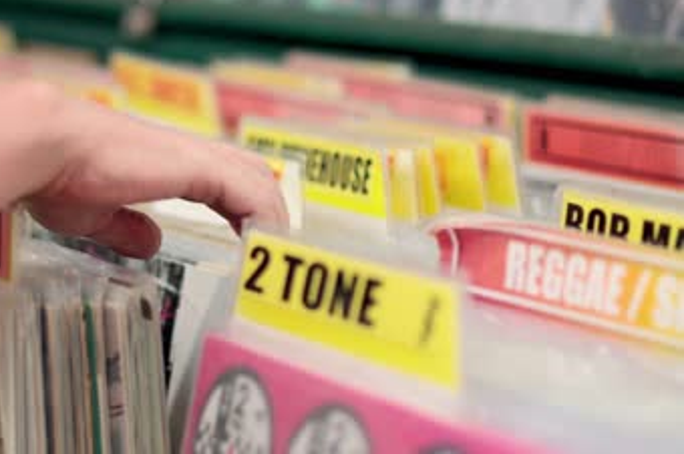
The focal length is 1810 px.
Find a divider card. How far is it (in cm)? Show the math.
Location: (355, 306)
Opposite edges: (242, 266), (459, 344)
Apparent size = √((459 − 242)² + (344 − 266)²) = 231 px
Actual size ≈ 13.5 cm
Distance = focal length × actual size ÷ apparent size = 1810 × 13.5 ÷ 231 = 105.8 cm
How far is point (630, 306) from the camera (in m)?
1.103
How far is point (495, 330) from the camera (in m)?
1.065
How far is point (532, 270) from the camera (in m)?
1.140
